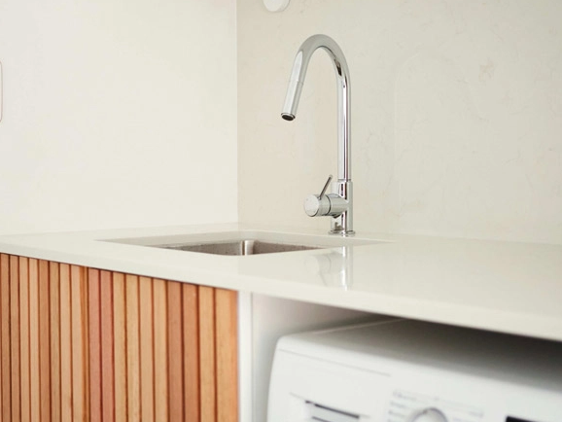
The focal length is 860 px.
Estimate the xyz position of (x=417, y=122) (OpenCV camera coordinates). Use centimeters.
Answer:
(30, -20, 189)

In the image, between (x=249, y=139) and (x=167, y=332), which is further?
(x=249, y=139)

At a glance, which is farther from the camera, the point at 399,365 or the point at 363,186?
the point at 363,186

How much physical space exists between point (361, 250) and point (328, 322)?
0.18 metres

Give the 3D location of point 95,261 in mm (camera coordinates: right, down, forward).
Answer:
(-326, 88, 1532)

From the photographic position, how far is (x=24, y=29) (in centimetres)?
202

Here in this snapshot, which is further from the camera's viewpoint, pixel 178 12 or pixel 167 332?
pixel 178 12

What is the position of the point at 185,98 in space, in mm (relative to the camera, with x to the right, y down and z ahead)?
(-256, -301, 2313)

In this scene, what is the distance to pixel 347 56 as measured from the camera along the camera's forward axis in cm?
205

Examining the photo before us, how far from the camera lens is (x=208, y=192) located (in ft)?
7.76

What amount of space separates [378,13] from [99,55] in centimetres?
70

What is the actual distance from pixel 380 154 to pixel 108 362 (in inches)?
31.5

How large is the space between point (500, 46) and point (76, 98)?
1.03m

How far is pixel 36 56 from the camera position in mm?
2047

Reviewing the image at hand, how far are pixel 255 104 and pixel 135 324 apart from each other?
101 centimetres

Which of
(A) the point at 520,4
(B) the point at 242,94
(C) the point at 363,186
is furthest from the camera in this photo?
(B) the point at 242,94

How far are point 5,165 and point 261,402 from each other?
3.24 ft

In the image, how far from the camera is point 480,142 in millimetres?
1760

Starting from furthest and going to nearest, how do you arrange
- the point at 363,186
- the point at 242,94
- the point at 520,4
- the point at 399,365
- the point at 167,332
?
1. the point at 242,94
2. the point at 363,186
3. the point at 520,4
4. the point at 167,332
5. the point at 399,365

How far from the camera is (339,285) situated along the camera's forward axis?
3.69 feet

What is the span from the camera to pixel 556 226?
163cm

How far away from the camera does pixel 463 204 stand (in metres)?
1.81

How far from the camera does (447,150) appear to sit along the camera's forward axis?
183 cm
